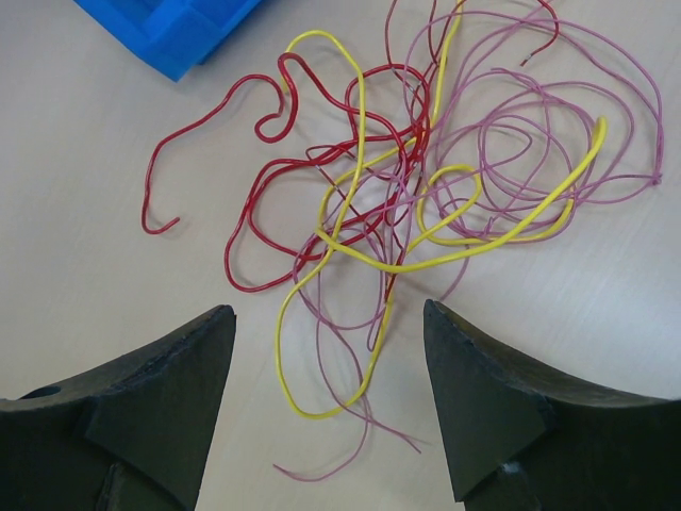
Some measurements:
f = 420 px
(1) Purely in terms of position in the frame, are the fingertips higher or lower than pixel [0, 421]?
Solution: higher
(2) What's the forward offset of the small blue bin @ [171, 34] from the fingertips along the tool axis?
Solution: 6.4 in
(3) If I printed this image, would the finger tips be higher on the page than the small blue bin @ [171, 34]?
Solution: no
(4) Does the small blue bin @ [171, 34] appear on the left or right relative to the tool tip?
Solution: left
